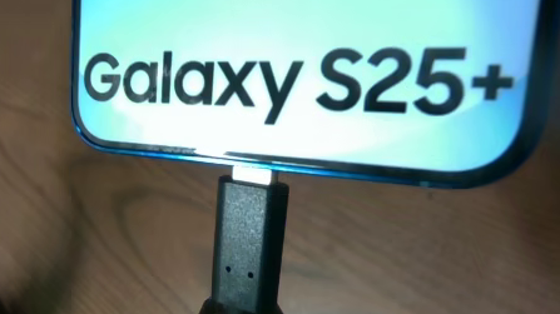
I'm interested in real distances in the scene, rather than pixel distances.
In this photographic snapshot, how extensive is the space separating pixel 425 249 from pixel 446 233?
16 mm

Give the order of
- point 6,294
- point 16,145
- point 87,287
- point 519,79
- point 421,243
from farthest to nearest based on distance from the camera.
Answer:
1. point 16,145
2. point 6,294
3. point 87,287
4. point 421,243
5. point 519,79

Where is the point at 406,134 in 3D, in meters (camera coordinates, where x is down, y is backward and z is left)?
(-0.004, -0.069, -0.020)

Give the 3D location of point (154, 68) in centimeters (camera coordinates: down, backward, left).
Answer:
(-1.8, -8.2, 2.6)

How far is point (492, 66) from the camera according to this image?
6.6 centimetres

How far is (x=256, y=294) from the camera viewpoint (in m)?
0.08

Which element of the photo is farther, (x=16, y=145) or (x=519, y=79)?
(x=16, y=145)

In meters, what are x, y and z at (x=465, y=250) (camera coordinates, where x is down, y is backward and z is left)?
(0.057, -0.255, -0.110)

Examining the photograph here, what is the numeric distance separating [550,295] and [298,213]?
0.495 feet

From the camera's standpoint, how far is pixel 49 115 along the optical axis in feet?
1.43

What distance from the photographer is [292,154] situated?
74 mm

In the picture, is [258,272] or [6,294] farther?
[6,294]

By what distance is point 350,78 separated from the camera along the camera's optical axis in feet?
0.23

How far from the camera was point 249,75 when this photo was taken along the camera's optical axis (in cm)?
7.6

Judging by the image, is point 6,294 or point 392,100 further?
point 6,294

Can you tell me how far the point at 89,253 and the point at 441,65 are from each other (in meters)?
0.37

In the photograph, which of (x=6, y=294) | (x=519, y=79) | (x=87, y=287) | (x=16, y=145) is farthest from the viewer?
(x=16, y=145)

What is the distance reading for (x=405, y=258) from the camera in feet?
0.87

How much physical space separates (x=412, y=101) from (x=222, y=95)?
0.110 ft

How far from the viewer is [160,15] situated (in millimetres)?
81

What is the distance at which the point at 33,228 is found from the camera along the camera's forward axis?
15.43 inches

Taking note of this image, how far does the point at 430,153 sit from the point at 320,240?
22.6 centimetres

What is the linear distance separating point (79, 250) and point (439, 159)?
0.37m
